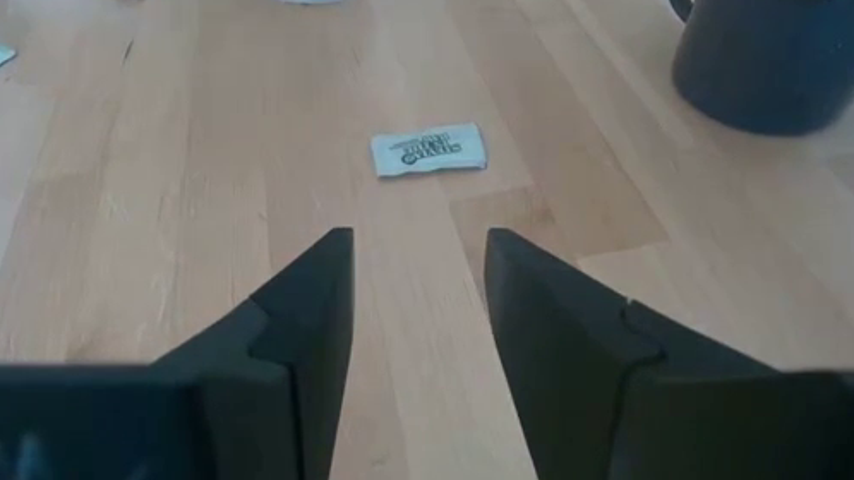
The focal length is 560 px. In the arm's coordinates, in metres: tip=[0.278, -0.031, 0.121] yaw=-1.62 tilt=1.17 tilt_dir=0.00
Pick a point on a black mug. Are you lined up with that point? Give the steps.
Black mug: at (799, 19)
Going straight down, the gripper lands: below the picture
Gap right in the picture ≈ 0.180 m
Gap up in the picture ≈ 0.164 m
Picture right, in the arm's axes = (cos(yaw), sin(yaw)) = (cos(-1.62), sin(-1.62)) = (-0.049, -0.999)
Picture up, in the arm's axes = (-sin(yaw), cos(yaw)) = (0.999, -0.049)
Move = gap right × picture right + gap up × picture up = 0.180 × (-0.049, -0.999) + 0.164 × (0.999, -0.049) = (0.155, -0.188) m
Goal = tip + move = (0.278, -0.031) + (0.155, -0.188) = (0.433, -0.219) m
Distance to move = √(0.155² + (-0.188)²) = 0.244 m
Lined up (within 0.02 m)? 0.244 ≥ 0.02, so no
